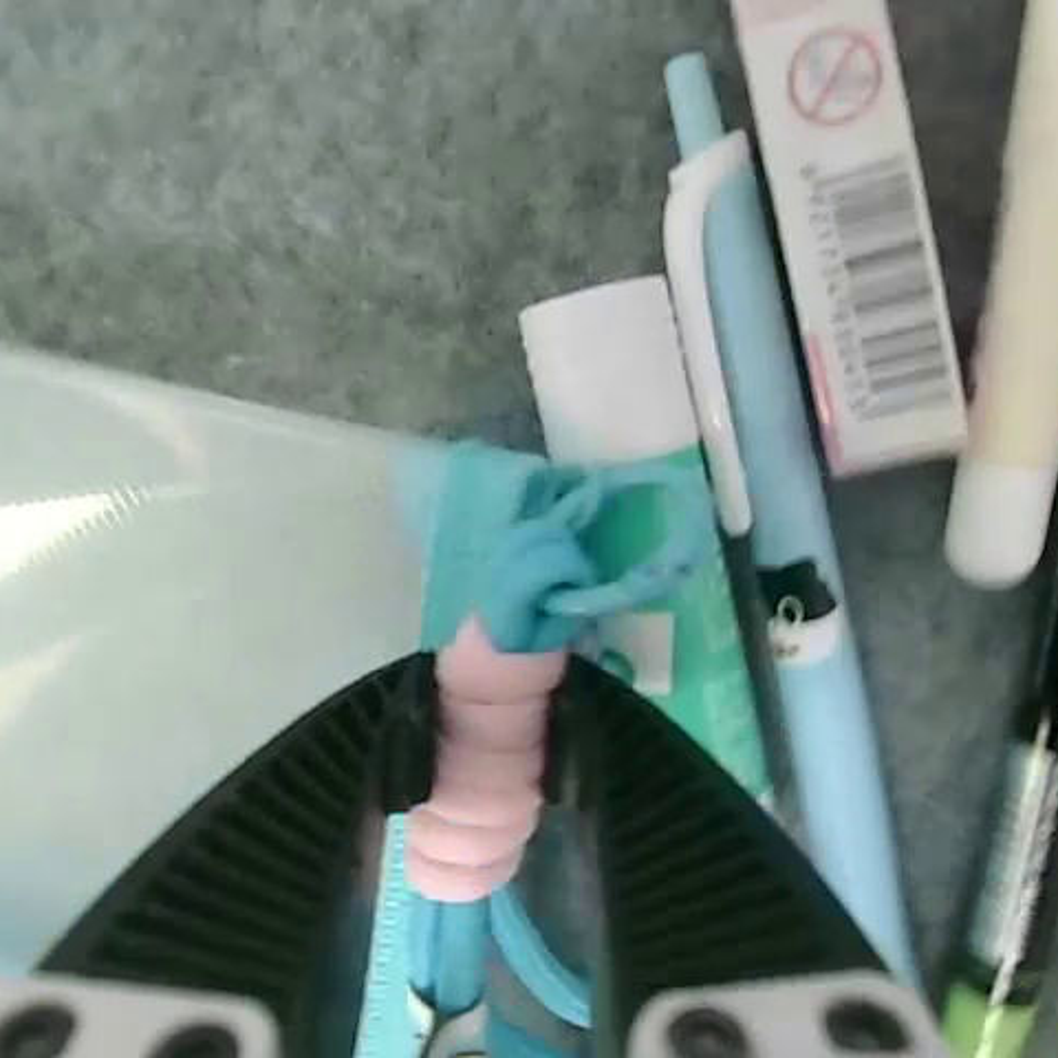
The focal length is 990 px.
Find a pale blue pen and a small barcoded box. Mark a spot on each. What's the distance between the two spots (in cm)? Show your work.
Pale blue pen: at (781, 571), depth ≈ 13.7 cm
Small barcoded box: at (869, 219), depth ≈ 12.6 cm
Gap across the image ≈ 4.6 cm
Depth gap = 13.7 - 12.6 = 1.1 cm
Total distance = √(gap across the image² + depth gap²) = √(4.6² + 1.1²) = 4.7 cm
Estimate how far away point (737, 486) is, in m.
0.137
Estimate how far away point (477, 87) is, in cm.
14.9
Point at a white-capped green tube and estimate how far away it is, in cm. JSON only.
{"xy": [651, 552], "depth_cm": 13.4}
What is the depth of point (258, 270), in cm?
16.4
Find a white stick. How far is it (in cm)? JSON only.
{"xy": [1056, 265], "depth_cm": 12.3}
